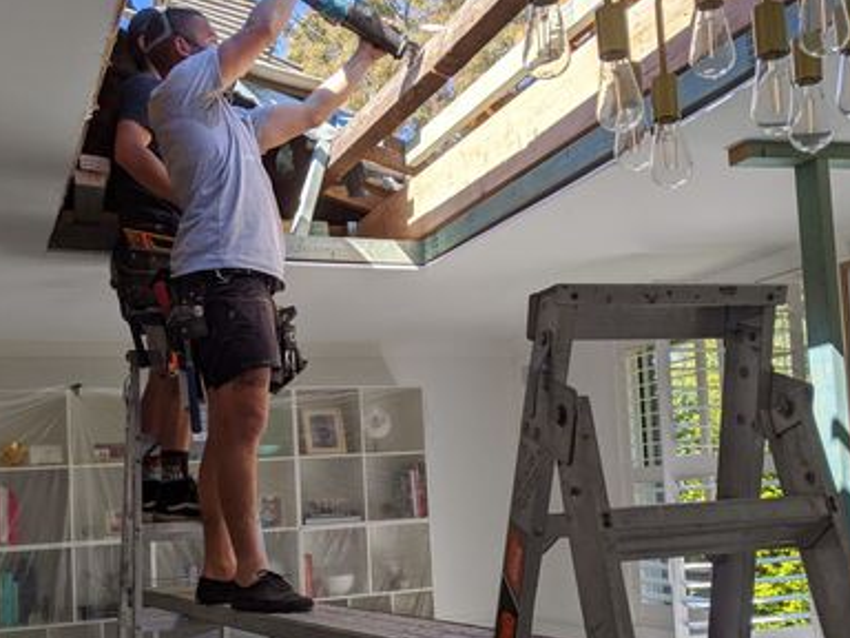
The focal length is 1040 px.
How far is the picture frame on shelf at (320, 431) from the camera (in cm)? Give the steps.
Edges: (300, 431), (346, 431)
Actual span ≈ 24.9 cm
Span in pixels = 346 - 300 = 46 px
Distance from the camera = focal length * actual span / span in pixels = 1040 * 24.9 / 46 = 563.0 cm
